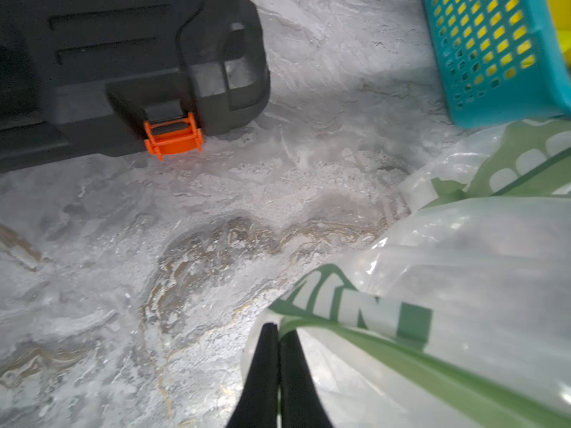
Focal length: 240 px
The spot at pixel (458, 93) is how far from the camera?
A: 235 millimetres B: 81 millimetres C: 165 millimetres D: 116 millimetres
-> A: 235 millimetres
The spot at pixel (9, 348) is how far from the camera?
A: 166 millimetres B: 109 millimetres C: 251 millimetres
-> A: 166 millimetres
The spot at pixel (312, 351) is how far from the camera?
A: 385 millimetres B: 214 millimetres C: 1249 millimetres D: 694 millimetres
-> B: 214 millimetres
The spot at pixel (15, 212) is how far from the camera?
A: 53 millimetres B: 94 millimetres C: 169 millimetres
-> C: 169 millimetres
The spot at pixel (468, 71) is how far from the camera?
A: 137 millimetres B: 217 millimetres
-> B: 217 millimetres
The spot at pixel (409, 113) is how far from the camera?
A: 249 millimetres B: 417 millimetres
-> A: 249 millimetres
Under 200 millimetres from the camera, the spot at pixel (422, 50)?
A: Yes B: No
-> B: No
